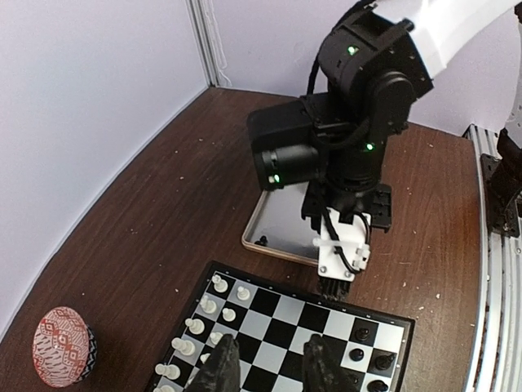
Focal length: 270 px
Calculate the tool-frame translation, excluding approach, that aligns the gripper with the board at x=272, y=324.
right 0.3 centimeters, then down 17.3 centimeters
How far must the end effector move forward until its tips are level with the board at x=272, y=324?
15.9 centimeters
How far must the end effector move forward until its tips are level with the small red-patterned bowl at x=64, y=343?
12.1 centimeters
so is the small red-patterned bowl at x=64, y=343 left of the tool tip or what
yep
